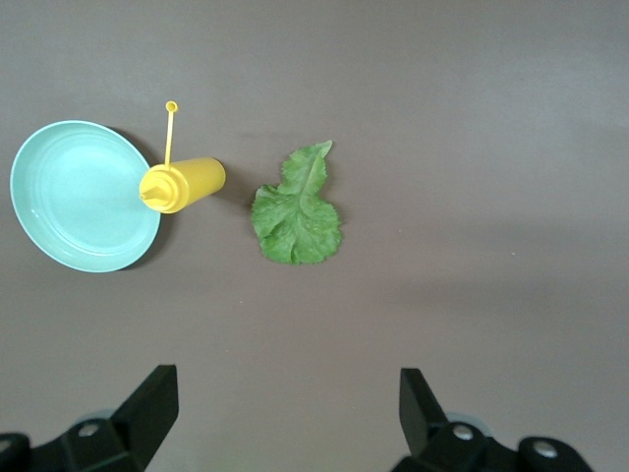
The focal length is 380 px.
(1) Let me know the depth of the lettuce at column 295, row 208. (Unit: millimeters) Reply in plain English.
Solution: The camera is separated from the lettuce at column 295, row 208 by 499 mm.
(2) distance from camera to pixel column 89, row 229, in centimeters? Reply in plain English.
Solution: The distance from the camera to pixel column 89, row 229 is 52.1 cm.
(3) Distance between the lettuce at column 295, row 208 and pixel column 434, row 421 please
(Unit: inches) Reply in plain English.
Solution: The estimated distance from pixel column 434, row 421 to the lettuce at column 295, row 208 is 15.8 in.
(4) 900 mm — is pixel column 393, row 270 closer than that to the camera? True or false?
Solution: true
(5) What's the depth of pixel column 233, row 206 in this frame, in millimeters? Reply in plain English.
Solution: From where the picture was taken, pixel column 233, row 206 is about 511 mm away.
